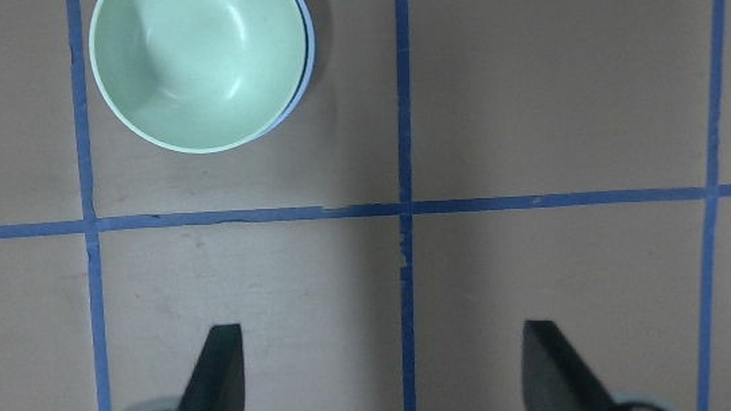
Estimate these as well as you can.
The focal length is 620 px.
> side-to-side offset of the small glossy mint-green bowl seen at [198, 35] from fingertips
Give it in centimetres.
11.1 left
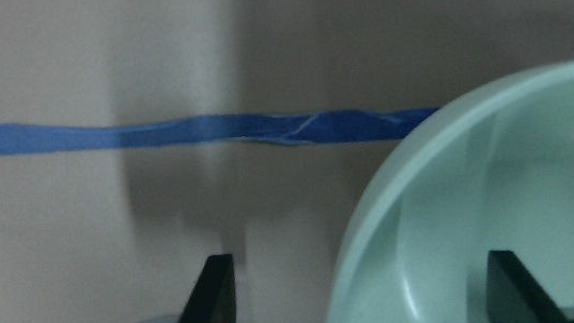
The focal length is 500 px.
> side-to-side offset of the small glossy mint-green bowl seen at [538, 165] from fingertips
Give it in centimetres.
5.8 right
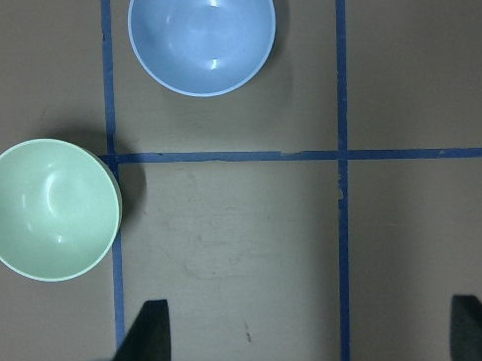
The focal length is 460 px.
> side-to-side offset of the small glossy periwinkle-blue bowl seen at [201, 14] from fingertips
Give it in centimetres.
8.5 left
